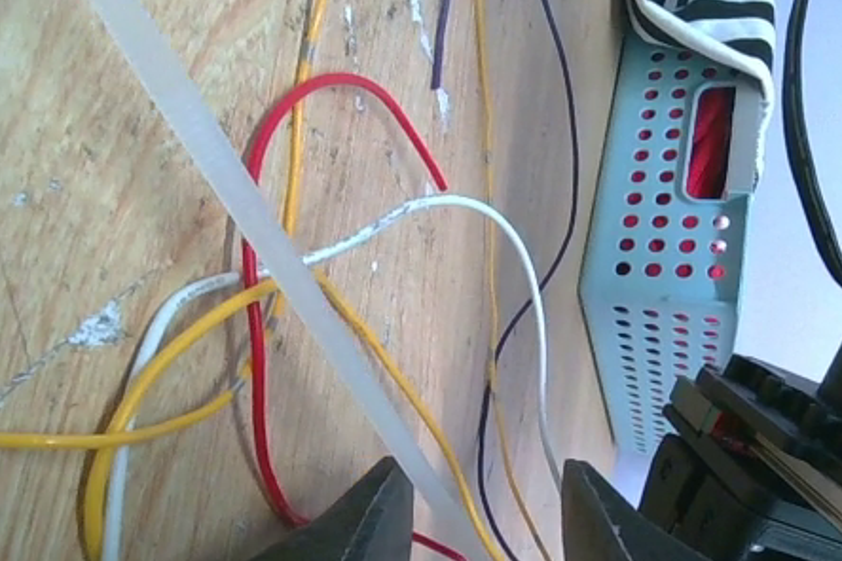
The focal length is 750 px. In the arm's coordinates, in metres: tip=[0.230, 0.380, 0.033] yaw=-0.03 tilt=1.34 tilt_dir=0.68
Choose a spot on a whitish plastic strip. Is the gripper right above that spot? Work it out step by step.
Whitish plastic strip: at (135, 33)
Spot straight below the gripper: (480, 477)
Error right in the picture ≈ -0.054 m
Error up in the picture ≈ 0.072 m
Picture right, in the arm's axes = (cos(yaw), sin(yaw)) = (cos(-0.03), sin(-0.03)) = (1.000, -0.030)
Picture up, in the arm's axes = (-sin(yaw), cos(yaw)) = (0.030, 1.000)
Move = error right · picture right + error up · picture up = -0.054 · (1.000, -0.030) + 0.072 · (0.030, 1.000) = (-0.052, 0.074) m
New position = tip + move = (0.230, 0.380) + (-0.052, 0.074) = (0.178, 0.454) m
Distance to move = √((-0.052)² + 0.074²) = 0.090 m
Lined up (within 0.02 m)? 0.090 ≥ 0.02, so no
